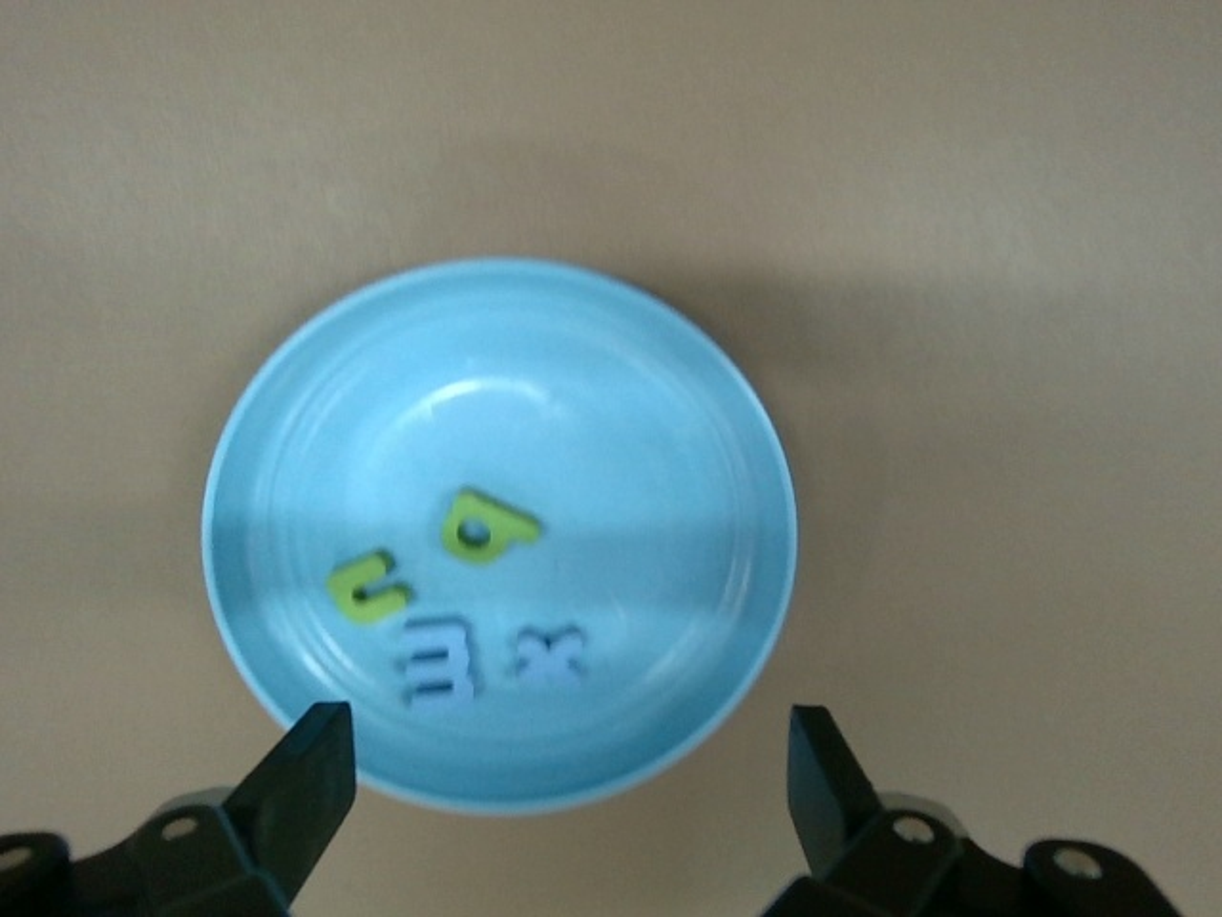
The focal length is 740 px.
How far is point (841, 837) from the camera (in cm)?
11.5
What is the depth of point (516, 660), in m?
0.283
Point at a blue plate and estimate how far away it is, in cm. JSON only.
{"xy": [497, 365], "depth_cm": 25.4}
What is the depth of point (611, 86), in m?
0.240
